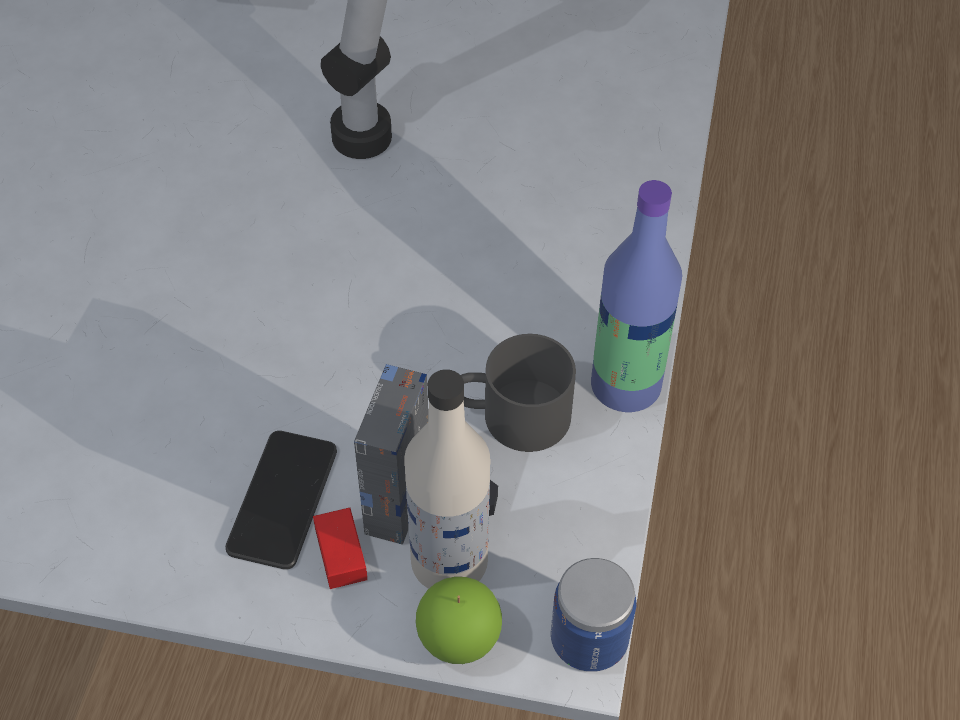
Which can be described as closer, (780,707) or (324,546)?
(324,546)

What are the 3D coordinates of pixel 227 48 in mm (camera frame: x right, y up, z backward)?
(-321, 396, -1890)

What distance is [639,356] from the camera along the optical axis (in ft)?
4.87

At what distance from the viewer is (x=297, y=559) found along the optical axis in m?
1.46

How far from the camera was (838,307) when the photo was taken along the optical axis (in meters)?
2.74

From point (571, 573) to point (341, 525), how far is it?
0.803 feet

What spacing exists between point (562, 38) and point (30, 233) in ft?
2.32

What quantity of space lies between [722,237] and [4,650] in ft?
4.86

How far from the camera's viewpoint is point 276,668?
231.2 cm

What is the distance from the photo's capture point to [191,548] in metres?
1.47

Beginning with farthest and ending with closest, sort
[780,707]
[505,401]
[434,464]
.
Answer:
[780,707], [505,401], [434,464]

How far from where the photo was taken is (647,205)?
4.398 ft

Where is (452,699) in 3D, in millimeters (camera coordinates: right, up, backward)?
(-42, -522, -2284)

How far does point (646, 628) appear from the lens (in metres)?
2.36

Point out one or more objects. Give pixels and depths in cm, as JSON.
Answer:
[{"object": "block", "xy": [340, 548], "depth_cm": 143.7}, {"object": "bottle", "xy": [637, 308], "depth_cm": 142.4}]

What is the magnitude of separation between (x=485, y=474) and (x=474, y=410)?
0.27 m

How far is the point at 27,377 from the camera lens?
1.59m

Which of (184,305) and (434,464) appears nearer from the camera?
(434,464)
